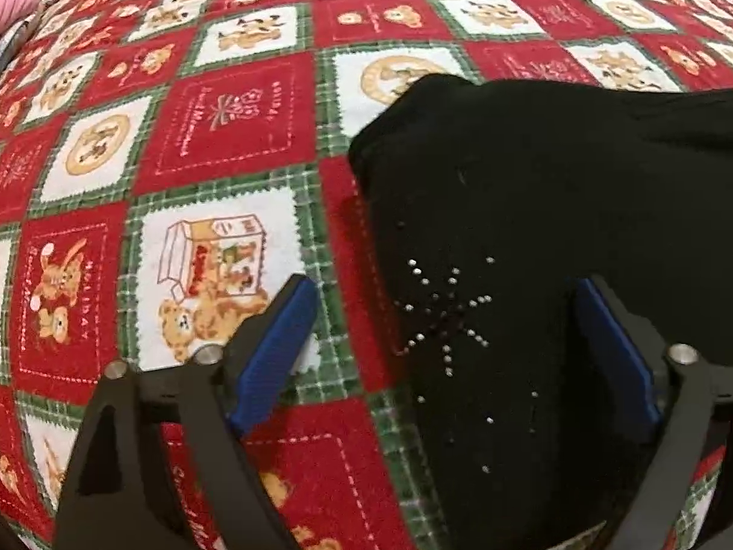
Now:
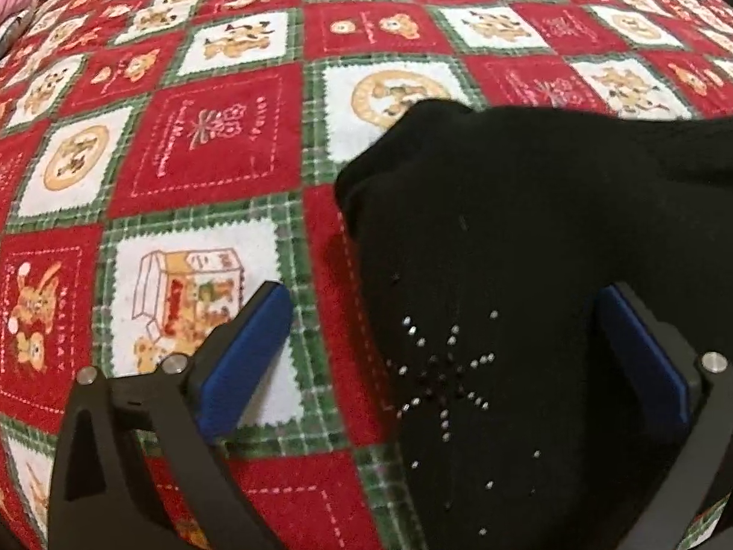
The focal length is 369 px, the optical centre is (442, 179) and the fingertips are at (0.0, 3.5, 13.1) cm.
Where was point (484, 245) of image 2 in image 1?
[484, 196]
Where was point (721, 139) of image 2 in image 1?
[706, 108]
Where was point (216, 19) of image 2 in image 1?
[227, 15]
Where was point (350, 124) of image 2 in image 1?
[360, 103]
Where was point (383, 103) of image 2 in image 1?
[390, 84]
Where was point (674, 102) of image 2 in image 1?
[666, 81]
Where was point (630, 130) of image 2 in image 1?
[617, 99]
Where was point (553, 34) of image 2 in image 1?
[549, 20]
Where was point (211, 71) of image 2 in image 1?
[226, 61]
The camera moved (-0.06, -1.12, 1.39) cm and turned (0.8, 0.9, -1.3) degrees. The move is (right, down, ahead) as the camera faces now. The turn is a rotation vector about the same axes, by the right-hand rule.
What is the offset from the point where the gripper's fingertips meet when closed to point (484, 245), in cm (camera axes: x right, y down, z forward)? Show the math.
Match in image 1: (484, 196)
Lens distortion: small
Without the rotation = (484, 196) rotated by (-0.8, -0.9, 1.3) degrees = (478, 202)
Shift in y = 202 - 245 = -43 px
Pixels from centre = 202 - 179 = 23 px
Depth = (focal length · move down - pixels from centre · move ahead) / shift = (369 · (-1.12) - 23 · 1.39) / (-43) = (-413.28 - 31.97) / (-43) = -445.25 / (-43) = 10.4 cm
Right of the camera = (x - centre x) · depth / focal length = (484 - 442) · 10.4 / 369 = 1.2 cm
Down from the camera = (y - centre y) · depth / focal length = (245 - 179) · 10.4 / 369 = 1.9 cm
From the fingertips = (right, down, depth) - fingertips = (1.2, 1.9, 10.4) - (0.0, 3.5, 13.1) = (1.2, -1.6, -2.7) cm
Between the fingers? no
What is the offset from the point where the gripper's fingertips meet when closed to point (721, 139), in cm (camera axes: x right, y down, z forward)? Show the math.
Match in image 1: (706, 108)
Lens distortion: too large to triangulate
Depth ≈ 14.2 cm
Right of the camera ≈ 13.6 cm
Down from the camera ≈ -1.9 cm
From the fingertips = (right, down, depth) - fingertips = (13.6, -1.9, 14.2) - (0.0, 3.5, 13.1) = (13.6, -5.4, 1.1) cm
Between the fingers? no
